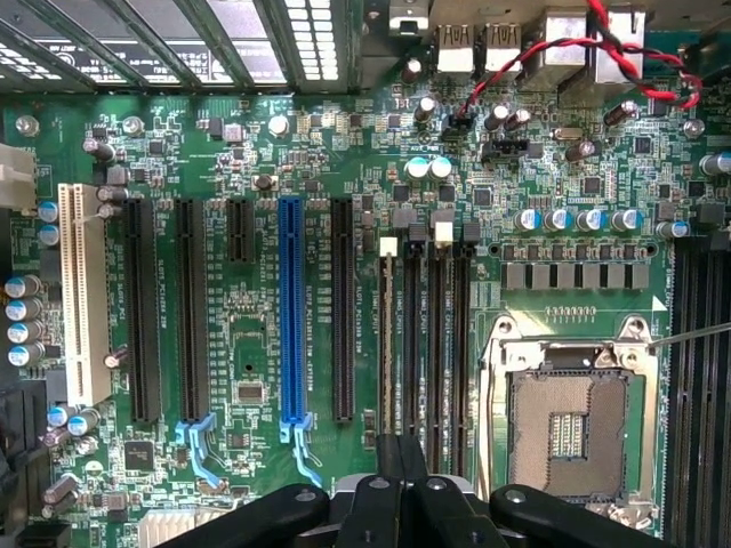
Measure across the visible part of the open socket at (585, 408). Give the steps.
True size ≈ 7.8 cm
Edge pixels: (479, 407), (656, 409)
Size in the image = √((656 − 479)² + (409 − 407)²) = 177 px
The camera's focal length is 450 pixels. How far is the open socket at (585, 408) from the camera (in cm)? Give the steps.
Distance = focal length × true size ÷ size in the image = 450 × 7.8 ÷ 177 = 19.8 cm
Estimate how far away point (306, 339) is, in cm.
18.9
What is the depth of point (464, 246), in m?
0.18
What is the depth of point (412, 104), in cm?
18.4
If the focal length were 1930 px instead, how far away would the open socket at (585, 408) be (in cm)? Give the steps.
Distance = focal length × true size ÷ size in the image = 1930 × 7.8 ÷ 177 = 85.1 cm
